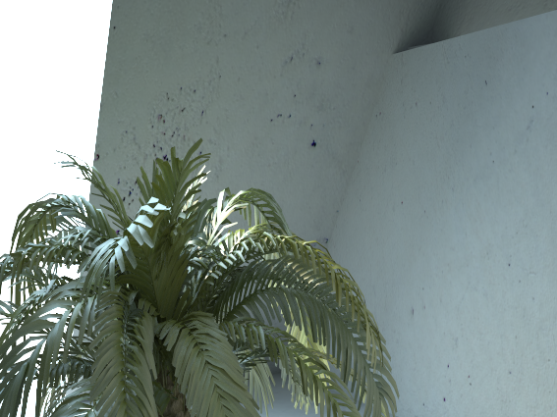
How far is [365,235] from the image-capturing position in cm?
309

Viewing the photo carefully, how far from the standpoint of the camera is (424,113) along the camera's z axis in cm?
274

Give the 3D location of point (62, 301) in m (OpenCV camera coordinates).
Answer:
(-0.41, 0.18, 1.67)

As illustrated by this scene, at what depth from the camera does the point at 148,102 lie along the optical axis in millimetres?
2679

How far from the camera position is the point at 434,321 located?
8.93ft

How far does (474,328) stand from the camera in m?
2.53

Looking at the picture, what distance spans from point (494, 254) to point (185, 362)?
1.16 metres

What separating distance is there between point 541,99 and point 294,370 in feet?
3.49

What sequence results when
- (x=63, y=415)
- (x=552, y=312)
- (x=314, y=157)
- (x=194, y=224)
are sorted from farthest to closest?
(x=314, y=157) → (x=552, y=312) → (x=194, y=224) → (x=63, y=415)

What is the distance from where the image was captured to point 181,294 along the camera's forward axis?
197cm

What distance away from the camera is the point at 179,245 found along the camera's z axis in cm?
189

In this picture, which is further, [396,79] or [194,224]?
[396,79]

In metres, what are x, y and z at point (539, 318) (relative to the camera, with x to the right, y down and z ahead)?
(0.70, 0.29, 2.28)

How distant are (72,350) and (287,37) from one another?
126cm

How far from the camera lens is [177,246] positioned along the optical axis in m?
1.88

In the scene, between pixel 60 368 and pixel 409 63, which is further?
pixel 409 63

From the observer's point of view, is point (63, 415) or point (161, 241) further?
point (161, 241)

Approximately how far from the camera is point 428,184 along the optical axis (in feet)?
8.95

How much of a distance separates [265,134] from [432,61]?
0.60 metres

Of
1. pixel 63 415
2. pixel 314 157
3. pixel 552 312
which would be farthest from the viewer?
pixel 314 157

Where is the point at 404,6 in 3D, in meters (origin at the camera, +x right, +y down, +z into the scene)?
(0.40, -0.64, 2.80)

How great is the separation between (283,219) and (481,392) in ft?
2.95

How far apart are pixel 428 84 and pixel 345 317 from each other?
111 centimetres
